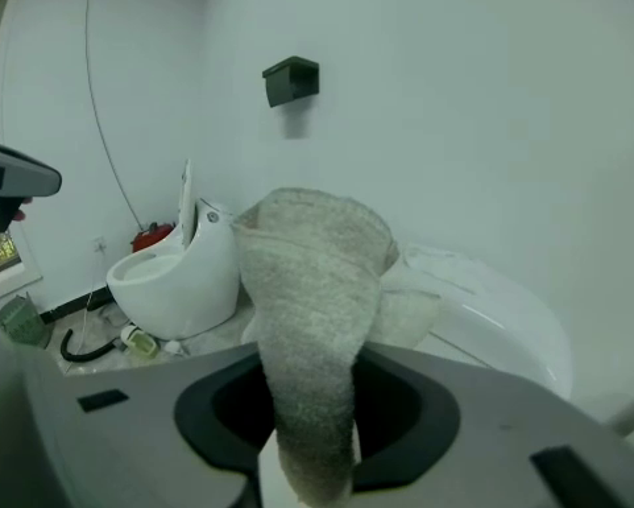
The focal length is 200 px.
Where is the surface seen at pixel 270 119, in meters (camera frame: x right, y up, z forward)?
(-0.203, 0.586, 0.746)

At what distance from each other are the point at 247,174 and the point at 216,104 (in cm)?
60.6

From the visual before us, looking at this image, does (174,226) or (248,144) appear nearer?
(248,144)

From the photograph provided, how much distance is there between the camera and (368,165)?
53.6 cm

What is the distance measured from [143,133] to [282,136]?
1207 millimetres

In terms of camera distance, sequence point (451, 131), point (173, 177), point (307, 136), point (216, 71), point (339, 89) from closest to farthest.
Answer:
point (451, 131) → point (339, 89) → point (307, 136) → point (216, 71) → point (173, 177)

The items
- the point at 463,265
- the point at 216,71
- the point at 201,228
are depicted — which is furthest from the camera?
the point at 216,71

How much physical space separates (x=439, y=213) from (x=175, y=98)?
184.1 centimetres

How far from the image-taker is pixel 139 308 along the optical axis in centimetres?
69.0

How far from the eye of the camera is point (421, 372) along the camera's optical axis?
65 millimetres

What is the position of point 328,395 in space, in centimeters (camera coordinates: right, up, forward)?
(0.5, -6.1, 7.6)

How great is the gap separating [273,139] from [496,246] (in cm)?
88.5

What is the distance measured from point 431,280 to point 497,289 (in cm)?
9.3

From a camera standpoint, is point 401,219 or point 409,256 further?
point 401,219

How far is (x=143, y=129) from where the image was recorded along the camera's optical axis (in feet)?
3.25

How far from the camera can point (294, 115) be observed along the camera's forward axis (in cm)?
65.1

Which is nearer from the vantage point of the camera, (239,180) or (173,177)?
(239,180)

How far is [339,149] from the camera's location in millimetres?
582

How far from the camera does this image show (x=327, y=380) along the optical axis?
0.08m

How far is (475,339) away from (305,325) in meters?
0.23

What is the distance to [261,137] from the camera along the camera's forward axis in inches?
32.69

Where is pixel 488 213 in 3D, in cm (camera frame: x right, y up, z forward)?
(39.2, 8.7, 36.5)

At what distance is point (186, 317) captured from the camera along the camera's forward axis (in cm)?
83.4
